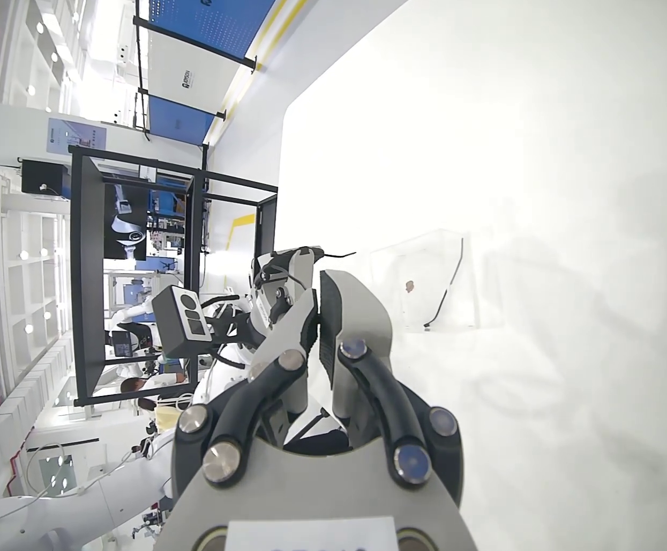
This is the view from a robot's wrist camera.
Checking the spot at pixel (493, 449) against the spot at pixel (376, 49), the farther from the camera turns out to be the spot at pixel (376, 49).
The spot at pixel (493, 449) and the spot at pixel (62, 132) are 3919 mm apart.
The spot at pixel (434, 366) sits 279 mm from the camera.
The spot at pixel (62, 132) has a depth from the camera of 2324 mm.
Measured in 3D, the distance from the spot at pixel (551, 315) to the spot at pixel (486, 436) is 125 mm.
